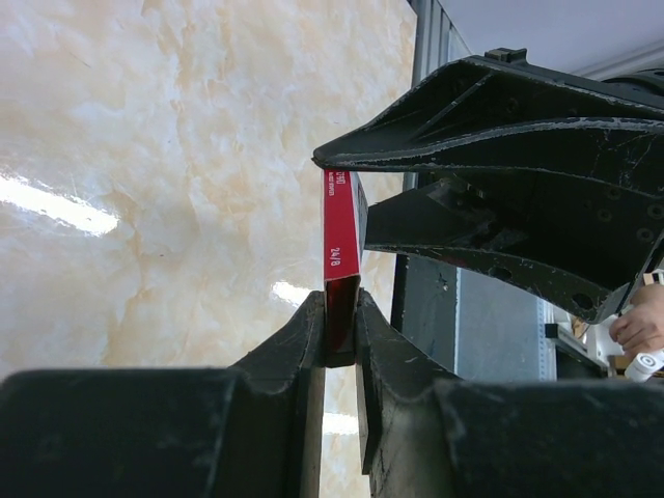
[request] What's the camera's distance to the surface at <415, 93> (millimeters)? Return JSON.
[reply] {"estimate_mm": 176}
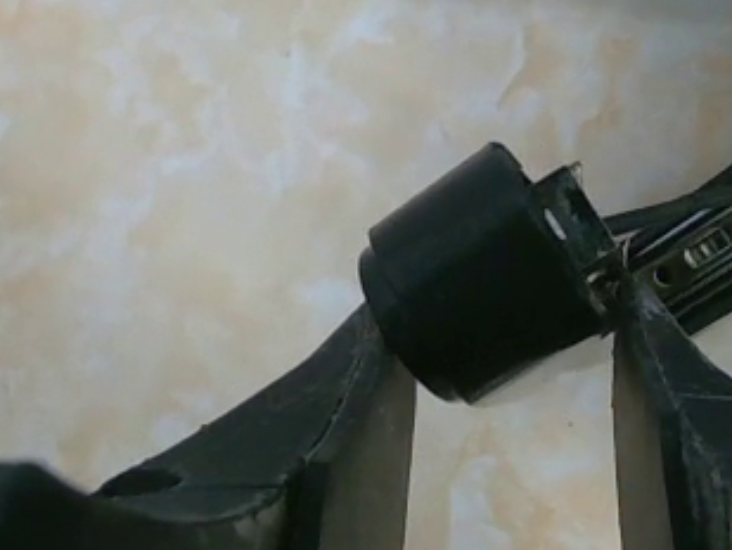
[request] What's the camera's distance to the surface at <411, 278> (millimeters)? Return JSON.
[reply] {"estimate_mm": 122}
